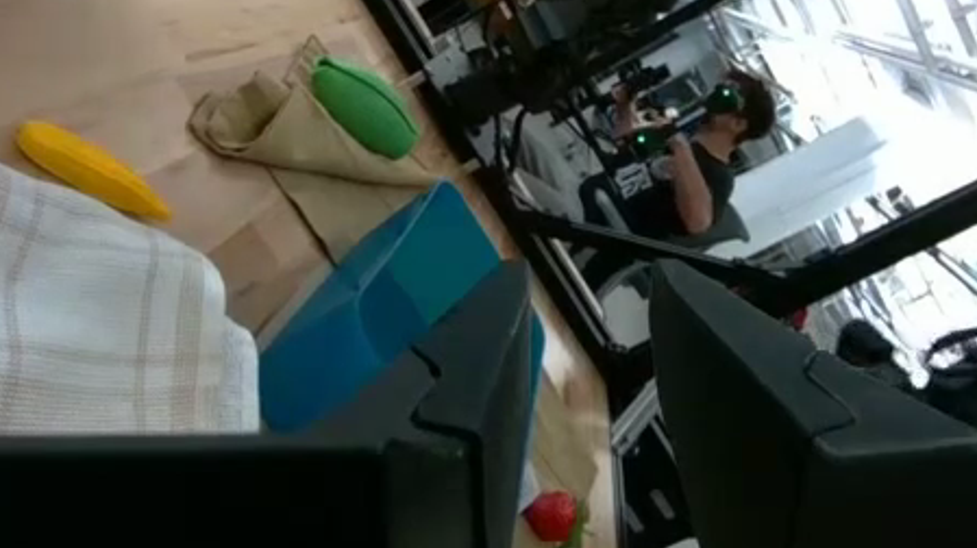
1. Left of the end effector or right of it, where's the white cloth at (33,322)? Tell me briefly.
My answer: left.
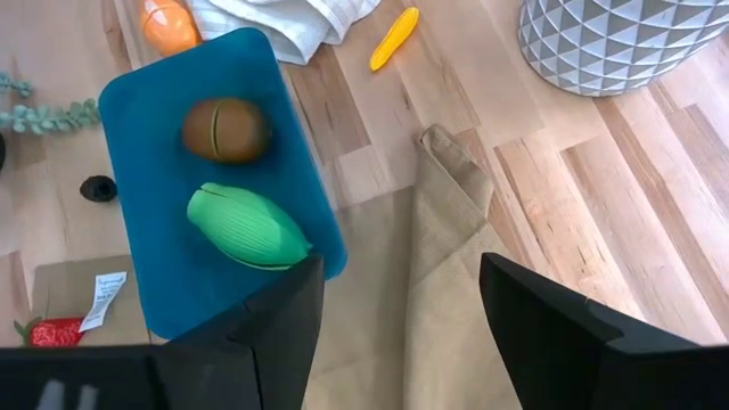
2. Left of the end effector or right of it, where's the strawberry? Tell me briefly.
My answer: left.
